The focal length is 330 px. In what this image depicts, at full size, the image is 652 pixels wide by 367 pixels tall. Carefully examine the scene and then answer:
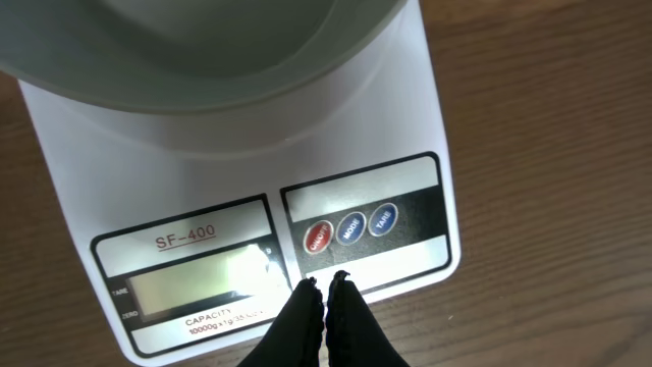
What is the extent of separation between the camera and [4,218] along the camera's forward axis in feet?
0.45

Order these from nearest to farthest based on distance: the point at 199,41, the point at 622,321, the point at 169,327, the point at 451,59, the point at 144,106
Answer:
the point at 144,106 < the point at 199,41 < the point at 169,327 < the point at 451,59 < the point at 622,321

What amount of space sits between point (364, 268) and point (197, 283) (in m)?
0.07

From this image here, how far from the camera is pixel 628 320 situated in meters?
0.18

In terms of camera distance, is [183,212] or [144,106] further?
[183,212]

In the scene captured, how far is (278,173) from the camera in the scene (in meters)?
0.13

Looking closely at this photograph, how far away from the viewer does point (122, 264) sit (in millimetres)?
127

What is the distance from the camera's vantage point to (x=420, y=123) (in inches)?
5.37

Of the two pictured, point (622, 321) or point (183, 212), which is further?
point (622, 321)

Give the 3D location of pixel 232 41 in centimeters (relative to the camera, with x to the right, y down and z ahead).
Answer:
(-3.2, -4.8, 11.0)

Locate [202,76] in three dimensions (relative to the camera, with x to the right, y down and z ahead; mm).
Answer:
(-42, -36, 110)

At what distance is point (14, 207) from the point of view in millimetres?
138

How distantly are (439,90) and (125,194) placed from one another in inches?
5.64

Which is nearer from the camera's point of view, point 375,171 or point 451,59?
point 375,171

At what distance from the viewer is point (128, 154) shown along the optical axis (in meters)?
0.12

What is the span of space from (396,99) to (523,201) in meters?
0.09

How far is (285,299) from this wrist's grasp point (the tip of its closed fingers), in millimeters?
52

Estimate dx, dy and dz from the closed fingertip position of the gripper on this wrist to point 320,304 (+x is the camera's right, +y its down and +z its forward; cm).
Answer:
(-0.1, -0.3, -1.2)

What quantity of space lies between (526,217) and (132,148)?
18.5 centimetres

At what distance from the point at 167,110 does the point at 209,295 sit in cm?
9.3

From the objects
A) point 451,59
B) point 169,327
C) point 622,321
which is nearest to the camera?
point 169,327

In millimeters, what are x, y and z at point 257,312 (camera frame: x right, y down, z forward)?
(-30, 54, 141)

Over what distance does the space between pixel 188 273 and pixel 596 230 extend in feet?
0.68

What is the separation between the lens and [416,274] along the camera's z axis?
0.15m

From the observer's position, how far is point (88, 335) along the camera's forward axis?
14.6 centimetres

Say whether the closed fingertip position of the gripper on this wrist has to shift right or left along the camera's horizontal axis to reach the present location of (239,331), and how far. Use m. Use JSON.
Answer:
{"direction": "left", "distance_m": 0.037}

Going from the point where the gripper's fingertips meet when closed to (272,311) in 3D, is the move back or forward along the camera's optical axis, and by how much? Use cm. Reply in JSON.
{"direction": "forward", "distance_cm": 4.6}
